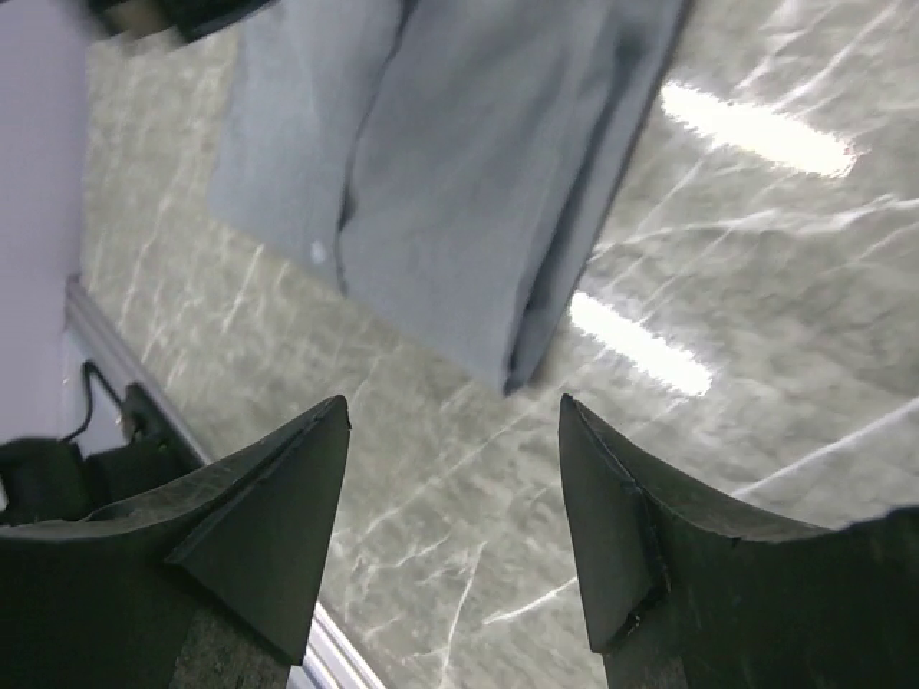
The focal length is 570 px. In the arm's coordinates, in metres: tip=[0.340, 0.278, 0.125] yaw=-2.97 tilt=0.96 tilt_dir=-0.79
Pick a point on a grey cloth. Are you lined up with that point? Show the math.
Grey cloth: at (498, 122)
Going straight down, the gripper lands at: (630, 357)
Gap right in the picture ~ -0.051 m
Gap up in the picture ~ 0.097 m
Picture right, in the arm's axes = (cos(yaw), sin(yaw)) = (cos(-2.97), sin(-2.97)) = (-0.985, -0.171)
Picture up, in the arm's axes = (-sin(yaw), cos(yaw)) = (0.171, -0.985)
Move = gap right * picture right + gap up * picture up = -0.051 * (-0.985, -0.171) + 0.097 * (0.171, -0.985) = (0.067, -0.087) m
Goal = tip + move = (0.340, 0.278) + (0.067, -0.087) = (0.407, 0.191) m
Length of the move = sqrt(0.067**2 + (-0.087)**2) = 0.110 m
Lined up (within 0.02 m)? 0.110 >= 0.02, so no
